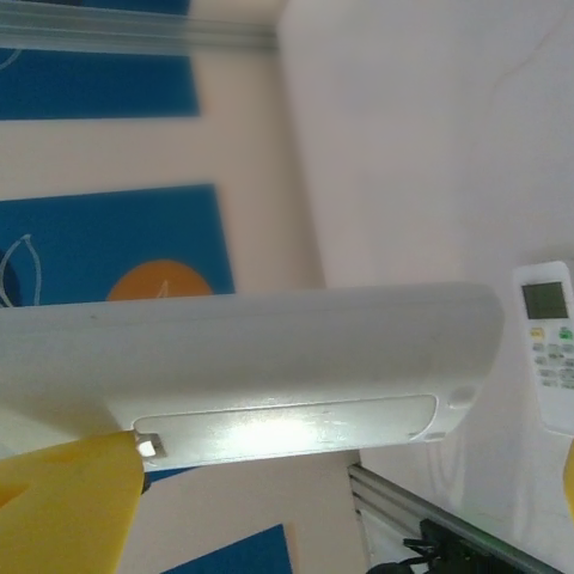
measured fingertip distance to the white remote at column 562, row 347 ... 28.8 cm
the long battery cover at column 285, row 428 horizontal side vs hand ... left
